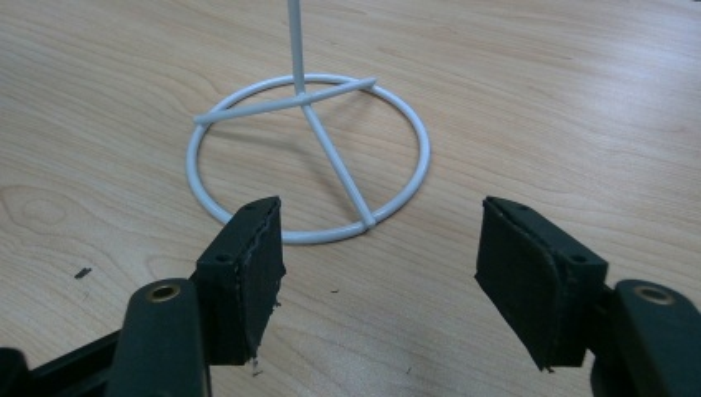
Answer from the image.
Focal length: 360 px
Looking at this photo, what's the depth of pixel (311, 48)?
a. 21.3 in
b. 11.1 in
b

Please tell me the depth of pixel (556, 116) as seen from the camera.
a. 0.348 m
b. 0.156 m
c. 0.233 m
c

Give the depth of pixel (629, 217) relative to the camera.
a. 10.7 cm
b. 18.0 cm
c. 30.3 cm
b

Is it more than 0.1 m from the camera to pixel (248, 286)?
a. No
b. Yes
a

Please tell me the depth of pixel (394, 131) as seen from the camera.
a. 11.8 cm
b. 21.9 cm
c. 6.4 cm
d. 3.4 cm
b

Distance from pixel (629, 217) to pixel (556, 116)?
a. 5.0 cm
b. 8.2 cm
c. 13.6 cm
b

